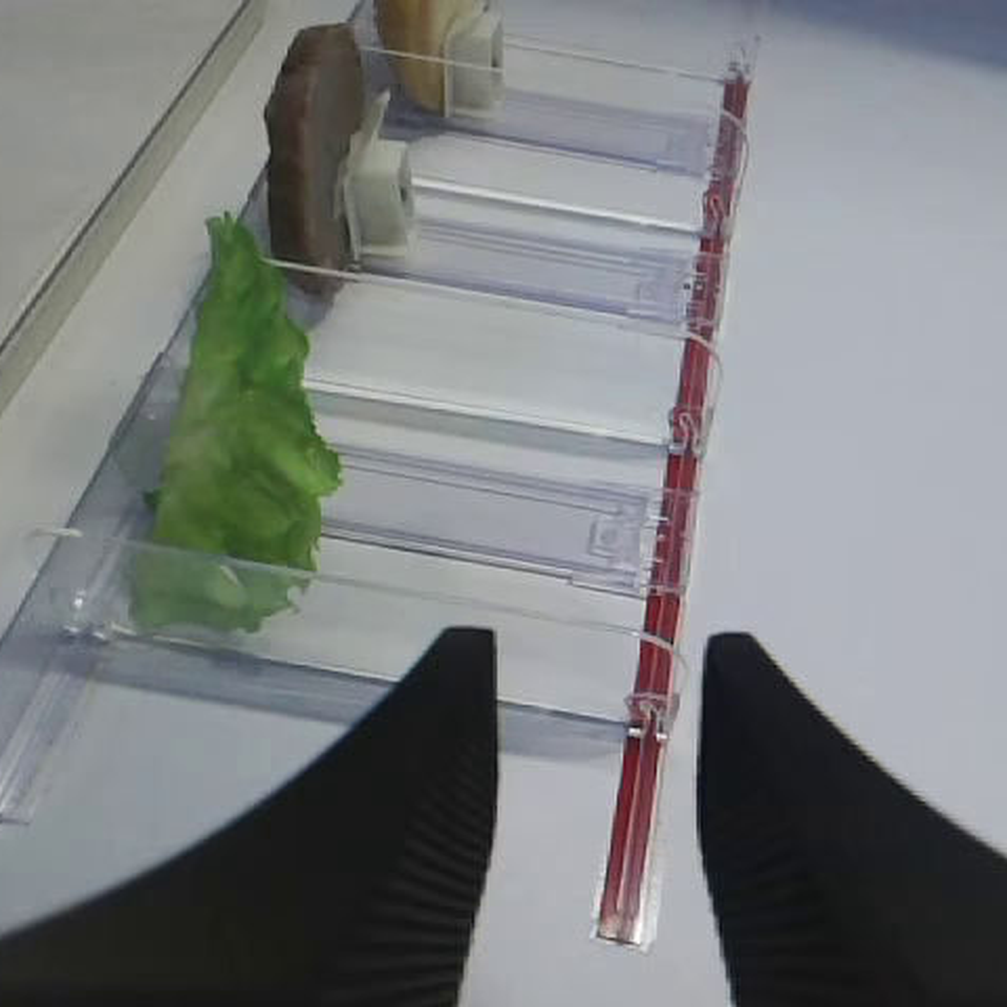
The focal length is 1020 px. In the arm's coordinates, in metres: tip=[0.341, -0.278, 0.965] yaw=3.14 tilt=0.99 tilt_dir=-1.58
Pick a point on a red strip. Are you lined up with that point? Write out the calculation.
Red strip: at (670, 609)
Where the gripper would land if it went straight down: (594, 954)
Gap right in the image ≈ 0.023 m
Gap up in the image ≈ 0.099 m
Image right, in the arm's axes = (cos(yaw), sin(yaw)) = (cos(3.14), sin(3.14)) = (-1.000, 0.002)
Image up, in the arm's axes = (-sin(yaw), cos(yaw)) = (-0.002, -1.000)
Move = gap right * image right + gap up * image up = 0.023 * (-1.000, 0.002) + 0.099 * (-0.002, -1.000) = (-0.023, -0.099) m
New position = tip + move = (0.341, -0.278) + (-0.023, -0.099) = (0.318, -0.377) m
Distance to move = sqrt((-0.023)^2 + (-0.099)^2) = 0.102 m
Lined up (within 0.02 m)? 0.102 >= 0.02, so no
